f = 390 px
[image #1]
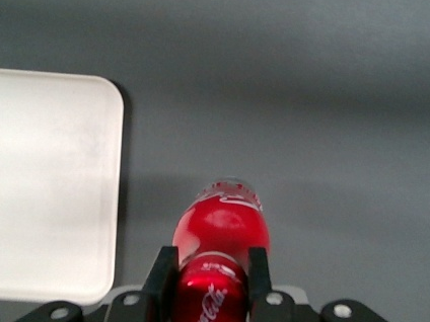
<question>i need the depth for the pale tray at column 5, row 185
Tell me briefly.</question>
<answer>Estimated at 46.5 centimeters.</answer>
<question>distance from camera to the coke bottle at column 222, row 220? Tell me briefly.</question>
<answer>19.1 centimeters.</answer>
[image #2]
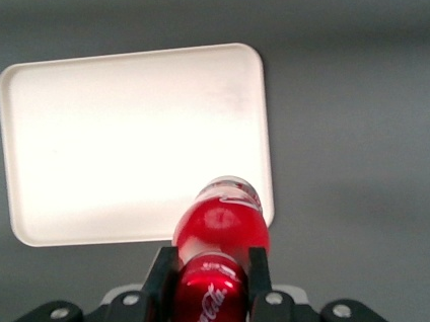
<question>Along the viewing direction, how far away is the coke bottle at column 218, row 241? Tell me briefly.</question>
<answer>The depth is 17.9 centimeters.</answer>
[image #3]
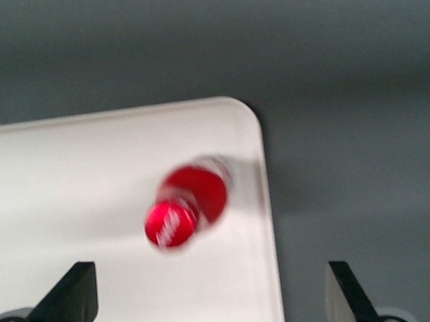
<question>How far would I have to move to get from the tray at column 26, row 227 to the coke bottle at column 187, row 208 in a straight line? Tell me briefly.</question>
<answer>About 26.1 centimeters, straight-line.</answer>
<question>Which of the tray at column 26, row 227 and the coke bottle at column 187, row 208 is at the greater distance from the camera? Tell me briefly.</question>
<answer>That would be the tray.</answer>
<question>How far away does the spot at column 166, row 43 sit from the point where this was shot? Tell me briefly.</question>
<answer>The depth is 38.0 centimeters.</answer>
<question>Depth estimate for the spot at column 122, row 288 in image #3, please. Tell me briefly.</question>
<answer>The depth is 40.2 centimeters.</answer>
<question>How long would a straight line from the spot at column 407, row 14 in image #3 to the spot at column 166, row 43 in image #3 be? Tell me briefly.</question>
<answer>approx 23.7 centimeters</answer>
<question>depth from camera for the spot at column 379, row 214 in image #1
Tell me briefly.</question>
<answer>Roughly 46.8 centimeters.</answer>
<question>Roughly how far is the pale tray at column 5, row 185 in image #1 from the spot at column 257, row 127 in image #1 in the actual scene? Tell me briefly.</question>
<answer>I get 30.2 centimeters.</answer>
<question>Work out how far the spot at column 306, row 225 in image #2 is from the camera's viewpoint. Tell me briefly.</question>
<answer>Estimated at 54.8 centimeters.</answer>
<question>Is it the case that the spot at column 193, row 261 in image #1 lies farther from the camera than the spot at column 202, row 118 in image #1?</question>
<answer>no</answer>
